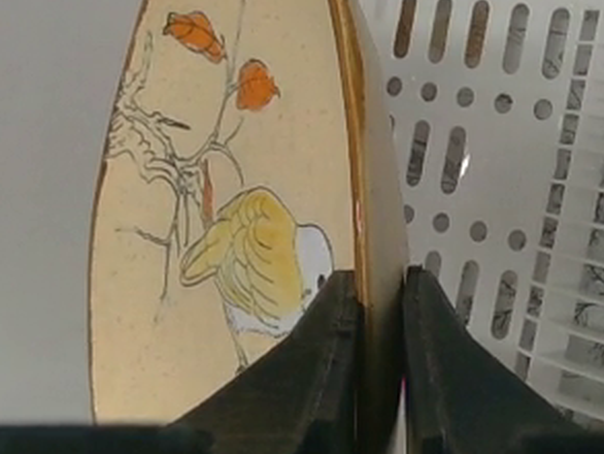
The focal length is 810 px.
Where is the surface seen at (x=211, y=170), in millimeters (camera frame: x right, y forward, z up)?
(-26, 240, 17)

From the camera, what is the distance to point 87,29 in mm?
355

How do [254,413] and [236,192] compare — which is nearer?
[254,413]

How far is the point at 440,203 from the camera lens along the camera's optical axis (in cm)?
36.3

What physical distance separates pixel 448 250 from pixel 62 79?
0.597 ft

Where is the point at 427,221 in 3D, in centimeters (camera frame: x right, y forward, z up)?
(5.8, 36.6, 0.2)

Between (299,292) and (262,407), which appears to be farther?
(299,292)

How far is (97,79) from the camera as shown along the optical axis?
365 mm

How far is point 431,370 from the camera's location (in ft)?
0.312

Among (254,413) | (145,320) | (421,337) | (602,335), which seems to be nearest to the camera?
(254,413)

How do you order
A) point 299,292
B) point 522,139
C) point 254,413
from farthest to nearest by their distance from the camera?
point 522,139
point 299,292
point 254,413

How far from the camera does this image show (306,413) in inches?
3.29

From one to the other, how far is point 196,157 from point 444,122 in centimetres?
15.2

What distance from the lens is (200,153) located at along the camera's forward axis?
9.65 inches

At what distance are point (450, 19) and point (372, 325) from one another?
265 mm

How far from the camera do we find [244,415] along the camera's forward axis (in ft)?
0.272

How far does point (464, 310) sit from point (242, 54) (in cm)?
17.8

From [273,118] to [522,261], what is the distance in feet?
0.546

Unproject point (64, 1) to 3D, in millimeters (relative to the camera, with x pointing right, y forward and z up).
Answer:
(-98, 343, 94)

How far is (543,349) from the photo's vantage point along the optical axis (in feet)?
1.097

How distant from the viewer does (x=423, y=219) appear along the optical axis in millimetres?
368

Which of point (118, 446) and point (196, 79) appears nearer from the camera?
point (118, 446)

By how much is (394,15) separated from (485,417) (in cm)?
31.9
